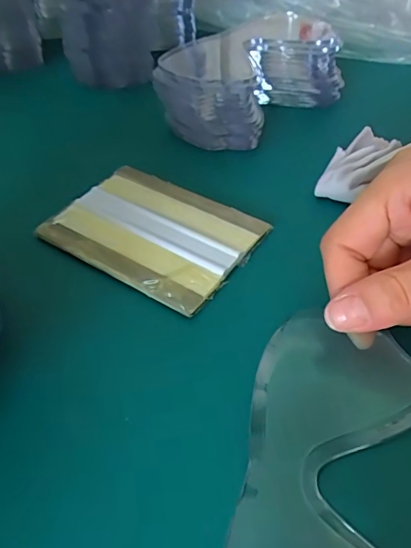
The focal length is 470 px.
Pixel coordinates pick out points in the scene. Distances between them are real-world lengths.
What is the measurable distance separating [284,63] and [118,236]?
174mm

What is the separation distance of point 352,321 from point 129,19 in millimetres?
283

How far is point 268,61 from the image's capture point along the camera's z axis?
12.58 inches

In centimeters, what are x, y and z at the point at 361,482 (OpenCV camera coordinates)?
(5.3, 7.2, 16.1)

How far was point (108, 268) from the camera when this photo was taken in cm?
22.8

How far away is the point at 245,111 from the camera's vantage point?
28.9 cm

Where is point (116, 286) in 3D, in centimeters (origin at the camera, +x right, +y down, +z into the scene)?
(-4.3, 0.6, 22.5)

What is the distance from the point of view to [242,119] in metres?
0.289

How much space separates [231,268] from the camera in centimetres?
22.8

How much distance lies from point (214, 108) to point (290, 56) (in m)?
0.078

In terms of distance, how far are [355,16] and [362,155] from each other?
214mm

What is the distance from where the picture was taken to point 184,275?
224mm

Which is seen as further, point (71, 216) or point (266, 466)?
point (71, 216)

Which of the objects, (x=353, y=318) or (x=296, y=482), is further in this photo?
(x=353, y=318)

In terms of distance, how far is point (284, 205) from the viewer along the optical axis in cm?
27.0

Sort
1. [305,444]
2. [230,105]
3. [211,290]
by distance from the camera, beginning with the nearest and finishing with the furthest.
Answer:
[305,444]
[211,290]
[230,105]

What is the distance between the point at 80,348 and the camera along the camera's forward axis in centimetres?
21.4

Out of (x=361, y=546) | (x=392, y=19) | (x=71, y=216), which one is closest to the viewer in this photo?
(x=361, y=546)

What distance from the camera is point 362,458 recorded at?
0.545ft

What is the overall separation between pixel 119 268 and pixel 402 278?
4.96 inches

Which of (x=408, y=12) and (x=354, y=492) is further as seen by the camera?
(x=408, y=12)

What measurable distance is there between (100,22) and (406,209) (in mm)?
264

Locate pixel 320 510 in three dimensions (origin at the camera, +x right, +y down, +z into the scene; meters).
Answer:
(0.038, 0.078, 0.155)
